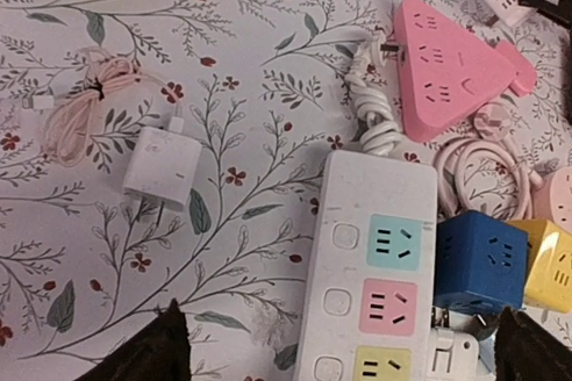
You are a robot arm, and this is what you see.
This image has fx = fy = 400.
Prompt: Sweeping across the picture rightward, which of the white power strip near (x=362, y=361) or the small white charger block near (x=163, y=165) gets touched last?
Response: The white power strip

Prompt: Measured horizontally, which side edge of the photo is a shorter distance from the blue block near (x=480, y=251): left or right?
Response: Right

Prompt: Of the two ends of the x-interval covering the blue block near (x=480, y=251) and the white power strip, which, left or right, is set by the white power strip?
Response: Left

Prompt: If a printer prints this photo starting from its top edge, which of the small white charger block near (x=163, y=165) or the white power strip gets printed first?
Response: The small white charger block

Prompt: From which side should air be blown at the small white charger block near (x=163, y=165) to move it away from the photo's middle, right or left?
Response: Right

